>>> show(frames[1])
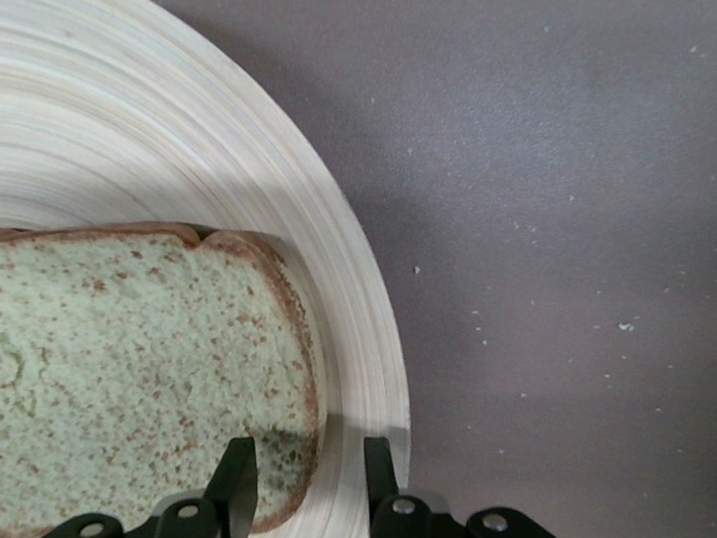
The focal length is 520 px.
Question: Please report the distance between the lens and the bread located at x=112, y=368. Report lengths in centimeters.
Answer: 16.8 centimetres.

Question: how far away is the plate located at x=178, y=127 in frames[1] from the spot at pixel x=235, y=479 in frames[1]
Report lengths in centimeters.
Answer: 10.4 centimetres.

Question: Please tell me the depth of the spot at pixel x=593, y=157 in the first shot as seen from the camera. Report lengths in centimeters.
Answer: 18.6 centimetres.

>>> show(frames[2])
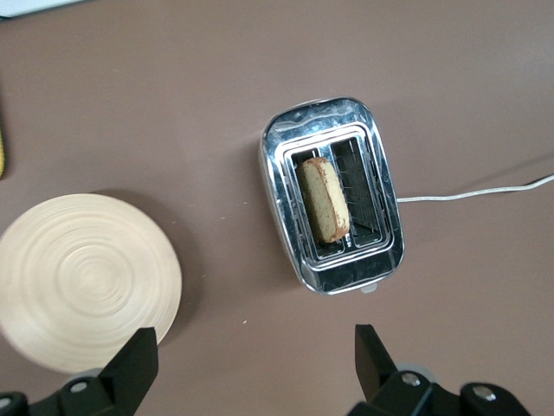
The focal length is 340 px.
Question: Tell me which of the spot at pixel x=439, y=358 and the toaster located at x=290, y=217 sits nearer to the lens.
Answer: The toaster located at x=290, y=217.

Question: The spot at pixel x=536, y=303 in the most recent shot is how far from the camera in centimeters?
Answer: 66.0 centimetres.

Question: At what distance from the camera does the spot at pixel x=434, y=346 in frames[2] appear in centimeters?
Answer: 64.7 centimetres.

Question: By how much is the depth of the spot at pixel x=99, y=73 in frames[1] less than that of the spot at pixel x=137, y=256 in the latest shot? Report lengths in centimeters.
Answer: 41.0 centimetres.

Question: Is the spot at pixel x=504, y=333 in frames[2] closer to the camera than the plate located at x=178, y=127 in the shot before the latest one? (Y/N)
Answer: N.

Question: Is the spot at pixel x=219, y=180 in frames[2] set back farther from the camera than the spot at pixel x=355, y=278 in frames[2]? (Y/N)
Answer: Y.

